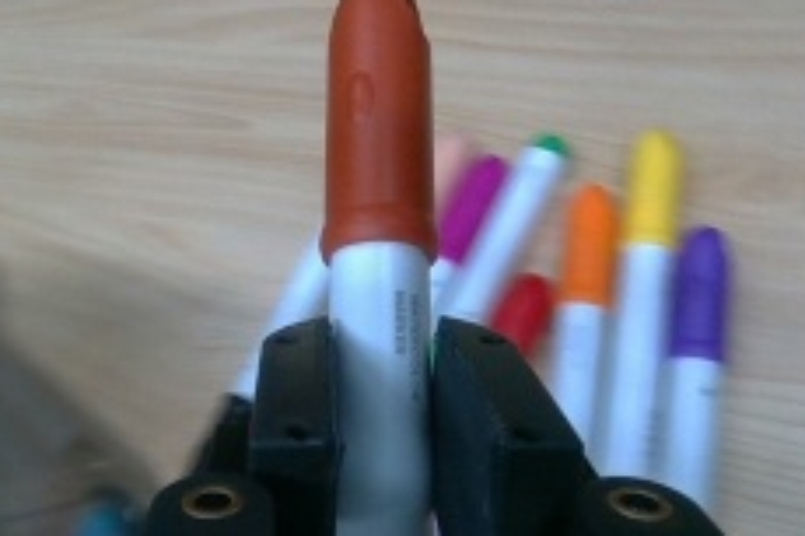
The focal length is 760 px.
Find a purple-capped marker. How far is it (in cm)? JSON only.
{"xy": [701, 271], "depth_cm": 22.8}
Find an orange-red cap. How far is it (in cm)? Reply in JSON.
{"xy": [589, 260], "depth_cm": 24.1}
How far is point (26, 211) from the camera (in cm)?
35.5
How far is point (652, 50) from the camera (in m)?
0.284
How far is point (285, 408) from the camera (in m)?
0.082
